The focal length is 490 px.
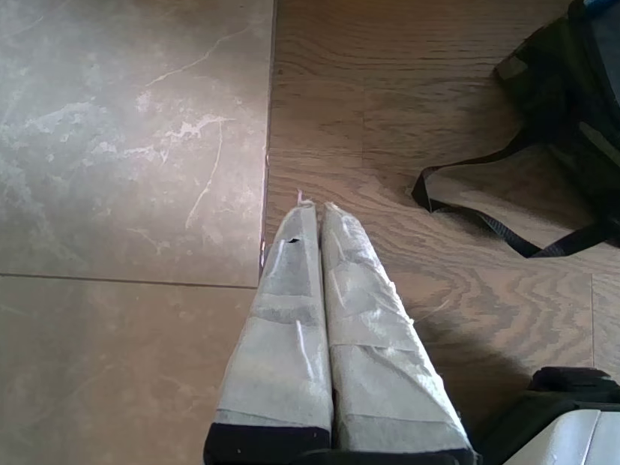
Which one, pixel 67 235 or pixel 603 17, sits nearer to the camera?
pixel 603 17

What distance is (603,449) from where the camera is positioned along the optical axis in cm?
38.5

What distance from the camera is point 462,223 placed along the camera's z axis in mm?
668

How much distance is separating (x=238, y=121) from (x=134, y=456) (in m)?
0.466

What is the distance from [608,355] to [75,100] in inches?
31.58

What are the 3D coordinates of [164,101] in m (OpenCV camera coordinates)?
(-0.205, -0.185, 0.673)

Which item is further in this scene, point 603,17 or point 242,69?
point 242,69

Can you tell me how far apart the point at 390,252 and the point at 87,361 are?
16.82 inches

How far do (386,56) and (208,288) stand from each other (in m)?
0.409

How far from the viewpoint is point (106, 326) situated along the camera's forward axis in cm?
61.6

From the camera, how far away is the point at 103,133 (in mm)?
659

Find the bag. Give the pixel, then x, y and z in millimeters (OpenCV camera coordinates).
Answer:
[616,118], at (318, -118, 525)

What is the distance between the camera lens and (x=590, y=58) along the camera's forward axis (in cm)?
53.0

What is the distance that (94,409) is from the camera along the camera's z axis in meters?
0.599

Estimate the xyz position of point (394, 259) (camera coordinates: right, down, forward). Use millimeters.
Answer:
(113, 37, 656)

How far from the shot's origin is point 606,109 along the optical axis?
1.745 ft

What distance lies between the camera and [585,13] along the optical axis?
527 millimetres
